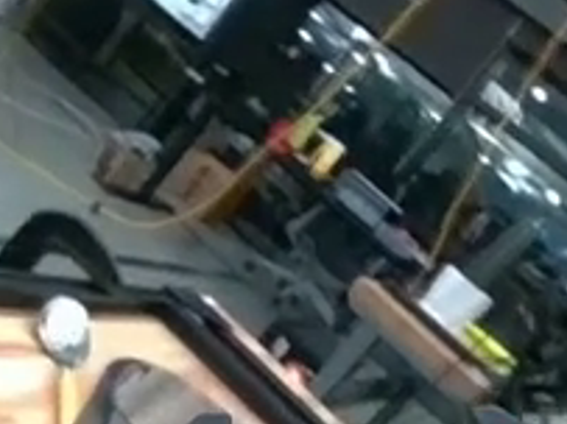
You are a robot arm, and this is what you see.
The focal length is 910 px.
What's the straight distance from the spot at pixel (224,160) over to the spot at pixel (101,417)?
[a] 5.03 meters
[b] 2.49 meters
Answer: a
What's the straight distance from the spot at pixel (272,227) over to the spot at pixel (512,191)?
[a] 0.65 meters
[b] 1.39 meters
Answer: b
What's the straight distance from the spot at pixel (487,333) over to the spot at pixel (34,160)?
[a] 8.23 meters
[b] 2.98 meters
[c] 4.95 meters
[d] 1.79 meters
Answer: b
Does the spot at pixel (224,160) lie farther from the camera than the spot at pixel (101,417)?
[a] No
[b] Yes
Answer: b
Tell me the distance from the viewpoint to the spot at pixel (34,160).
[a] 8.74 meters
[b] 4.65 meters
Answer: b
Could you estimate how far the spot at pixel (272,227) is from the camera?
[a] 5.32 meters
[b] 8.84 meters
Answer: a
